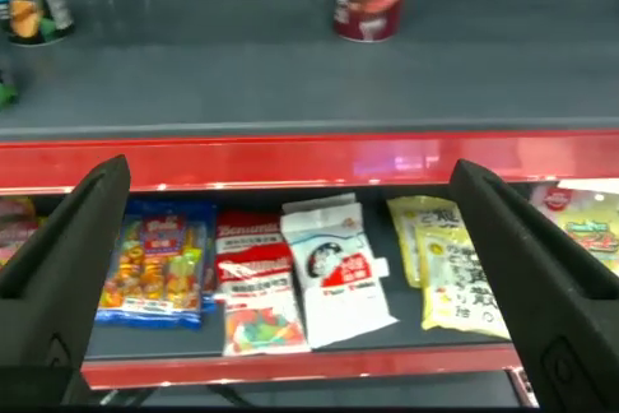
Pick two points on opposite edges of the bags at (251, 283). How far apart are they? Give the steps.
Physical size ≈ 11.5 cm
Edge pixels: (217, 288), (291, 278)
Apparent size = √((291 - 217)² + (288 - 278)²) = 75 px
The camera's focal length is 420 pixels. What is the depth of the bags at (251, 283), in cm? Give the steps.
Depth = focal length · physical size / apparent size = 420 · 11.5 / 75 = 64.4 cm
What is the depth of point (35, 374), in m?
0.062
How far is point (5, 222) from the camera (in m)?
0.731
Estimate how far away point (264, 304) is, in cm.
62.1
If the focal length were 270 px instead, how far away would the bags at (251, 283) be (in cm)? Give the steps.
Depth = focal length · physical size / apparent size = 270 · 11.5 / 75 = 41.4 cm
